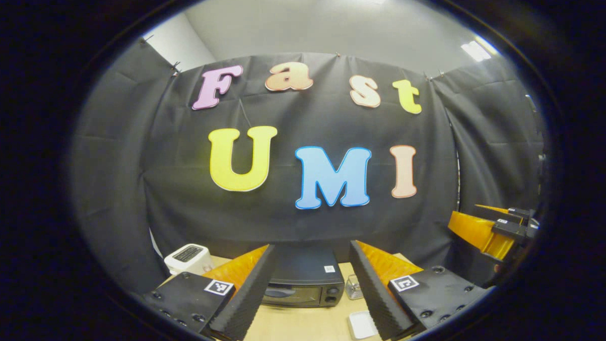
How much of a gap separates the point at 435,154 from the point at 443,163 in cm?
10.7

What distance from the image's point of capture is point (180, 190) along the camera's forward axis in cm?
70.2

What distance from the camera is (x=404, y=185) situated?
761 mm

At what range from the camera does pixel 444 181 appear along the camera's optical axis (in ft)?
2.546

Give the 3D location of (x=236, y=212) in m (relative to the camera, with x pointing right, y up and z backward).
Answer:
(-0.333, -0.235, -0.724)

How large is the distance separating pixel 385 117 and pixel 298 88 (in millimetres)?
502

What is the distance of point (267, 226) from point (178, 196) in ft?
1.832

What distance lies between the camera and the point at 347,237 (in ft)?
2.466

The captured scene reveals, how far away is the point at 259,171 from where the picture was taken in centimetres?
72.5

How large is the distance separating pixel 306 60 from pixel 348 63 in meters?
0.254

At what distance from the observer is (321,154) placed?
735 mm

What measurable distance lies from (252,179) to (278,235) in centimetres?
33.9

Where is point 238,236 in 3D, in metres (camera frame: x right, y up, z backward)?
(-0.339, -0.387, -0.727)

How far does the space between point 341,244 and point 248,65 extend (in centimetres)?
128.4

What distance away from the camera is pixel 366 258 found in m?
0.105

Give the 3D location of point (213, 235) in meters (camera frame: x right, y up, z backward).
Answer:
(-0.497, -0.400, -0.720)

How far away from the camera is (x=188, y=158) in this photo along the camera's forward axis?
2.318 feet

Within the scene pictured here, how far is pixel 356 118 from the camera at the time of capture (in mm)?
753
